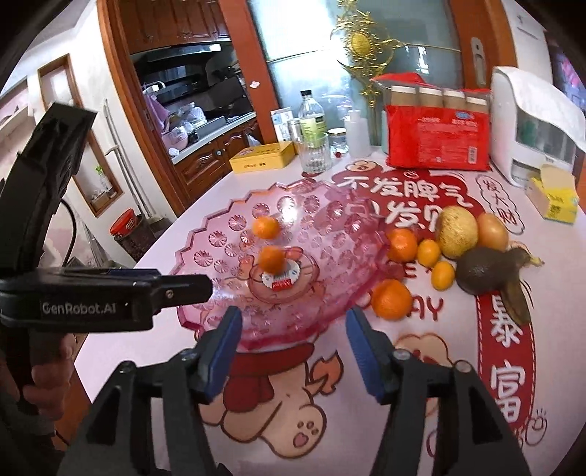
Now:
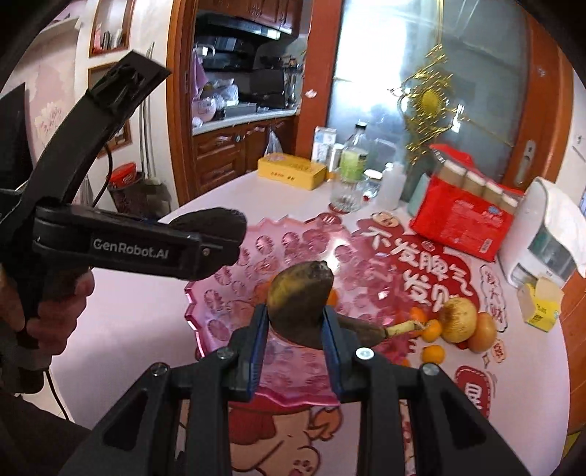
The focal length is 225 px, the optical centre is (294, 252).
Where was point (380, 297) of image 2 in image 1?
[354, 230]
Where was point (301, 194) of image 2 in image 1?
[275, 174]
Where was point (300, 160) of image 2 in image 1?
[268, 145]
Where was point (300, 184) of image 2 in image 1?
[272, 166]
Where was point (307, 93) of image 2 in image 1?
[251, 86]
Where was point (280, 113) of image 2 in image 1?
[250, 115]
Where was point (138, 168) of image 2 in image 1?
[137, 212]
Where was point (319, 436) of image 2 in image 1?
[319, 390]
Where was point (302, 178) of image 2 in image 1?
[272, 159]
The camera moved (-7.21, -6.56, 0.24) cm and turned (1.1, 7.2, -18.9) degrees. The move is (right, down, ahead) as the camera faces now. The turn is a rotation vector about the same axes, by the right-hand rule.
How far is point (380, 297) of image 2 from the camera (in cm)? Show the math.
Same point in image 1: (354, 230)
Lens distortion: too large to triangulate
Estimated depth ≈ 29.2 cm
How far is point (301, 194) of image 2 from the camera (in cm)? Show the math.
Same point in image 1: (275, 174)
Lens distortion: small
Without the rotation = (275, 174) rotated by (-1.1, -7.2, 18.9) degrees = (273, 171)
Parallax in x = 273 - 301 = -28 px
Pixels from centre = 273 - 294 = -21 px
Depth = (focal length · move right - pixels from centre · move ahead) / parallax = (225 · (-7.21) - (-21) · 0.24) / (-28) = (-1622.25 - (-5.04)) / (-28) = -1617.21 / (-28) = 57.8 cm
